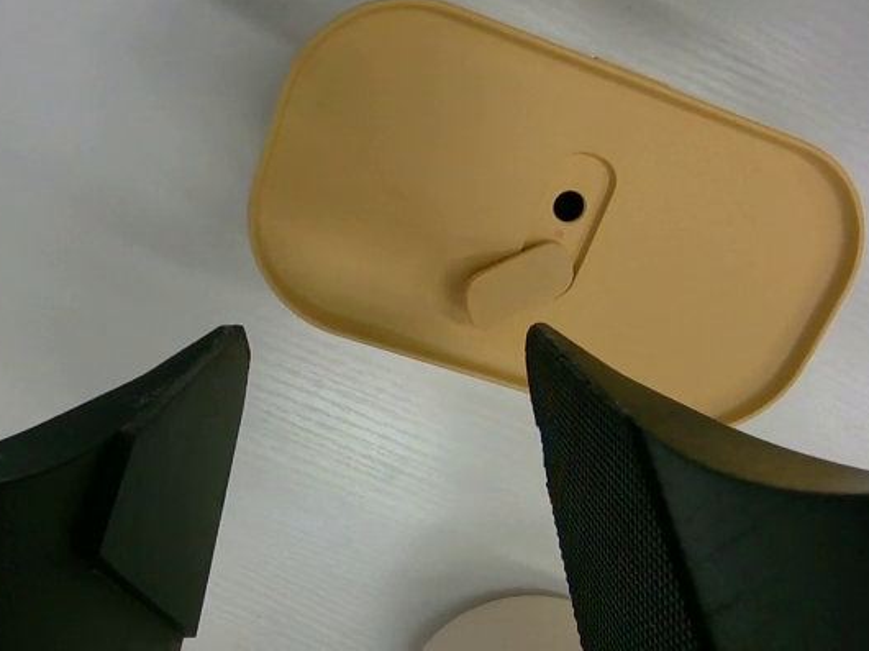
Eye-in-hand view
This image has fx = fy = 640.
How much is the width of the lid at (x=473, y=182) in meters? approximately 0.104m
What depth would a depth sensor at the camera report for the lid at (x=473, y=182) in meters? approximately 0.194m
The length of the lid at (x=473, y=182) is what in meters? approximately 0.189m
